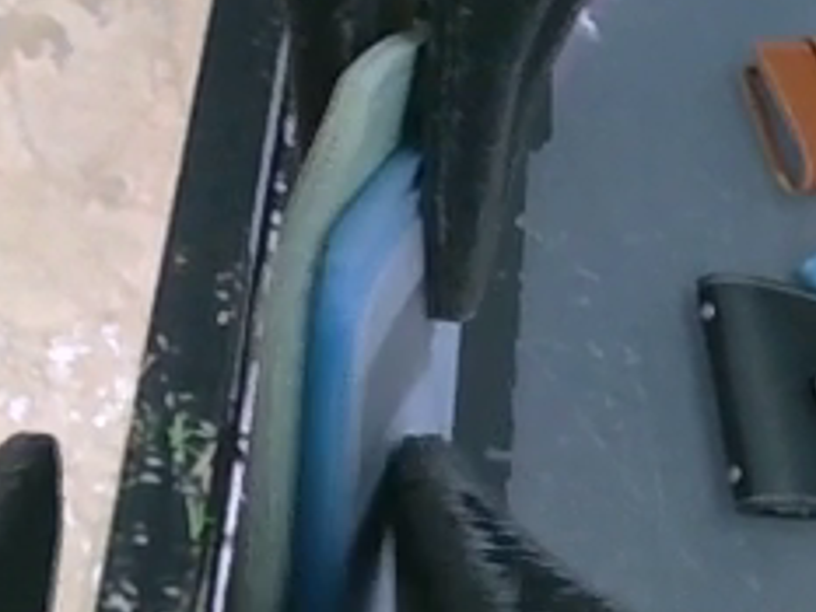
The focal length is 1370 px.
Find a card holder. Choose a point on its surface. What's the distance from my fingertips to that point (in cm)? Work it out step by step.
Where the fingertips would meet: at (229, 471), depth ≈ 14.8 cm
Card holder: at (796, 414), depth ≈ 58.1 cm
Forward = object depth - fingertip depth = 58.1 - 14.8 = 43.3 cm
Right of the fingertips ≈ 21.8 cm
Down from the fingertips ≈ 4.9 cm
Total distance = √(forward² + right² + down²) = √(43.3² + 21.8² + 4.9²) = 48.7 cm
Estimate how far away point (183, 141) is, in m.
0.53
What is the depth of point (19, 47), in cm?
50.8
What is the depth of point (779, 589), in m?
0.56
